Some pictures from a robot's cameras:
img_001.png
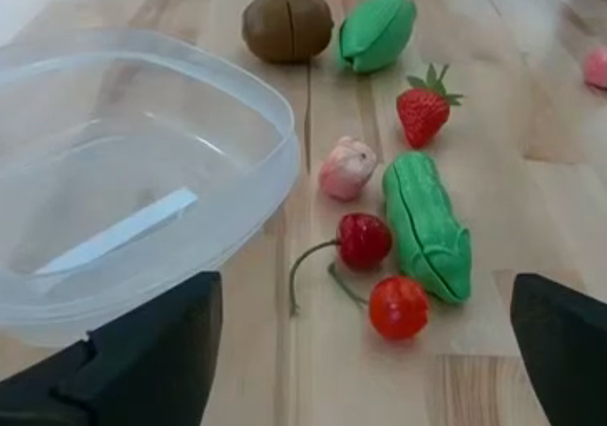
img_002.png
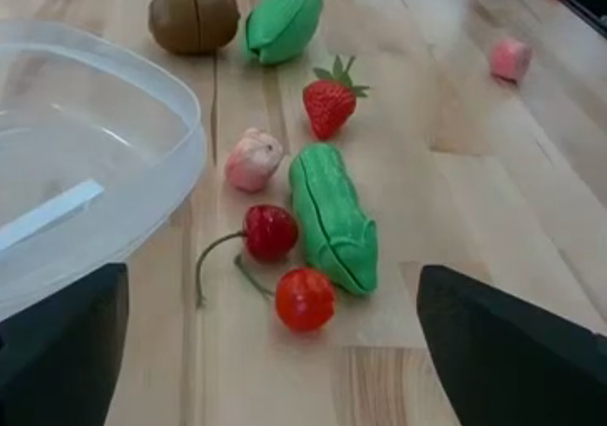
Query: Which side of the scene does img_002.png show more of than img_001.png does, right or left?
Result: Right.
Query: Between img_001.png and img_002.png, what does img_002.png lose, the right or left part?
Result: Left.
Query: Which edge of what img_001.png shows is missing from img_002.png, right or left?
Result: Left.
